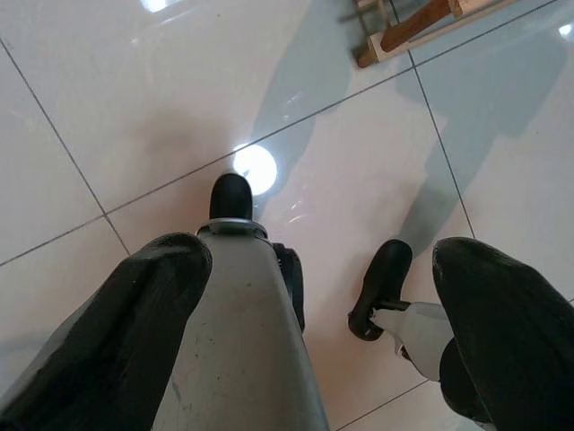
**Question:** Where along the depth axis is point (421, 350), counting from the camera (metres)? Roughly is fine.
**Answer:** Maybe 0.46 metres.

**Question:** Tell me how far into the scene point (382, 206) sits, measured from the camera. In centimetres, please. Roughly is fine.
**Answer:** The depth is 66 centimetres.

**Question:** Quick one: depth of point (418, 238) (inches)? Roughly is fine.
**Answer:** 27 inches or so.

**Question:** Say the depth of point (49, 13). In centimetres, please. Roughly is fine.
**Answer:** I'd say 53 centimetres.

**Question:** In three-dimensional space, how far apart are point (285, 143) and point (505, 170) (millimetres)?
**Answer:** 418 millimetres

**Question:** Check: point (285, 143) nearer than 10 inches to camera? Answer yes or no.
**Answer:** no

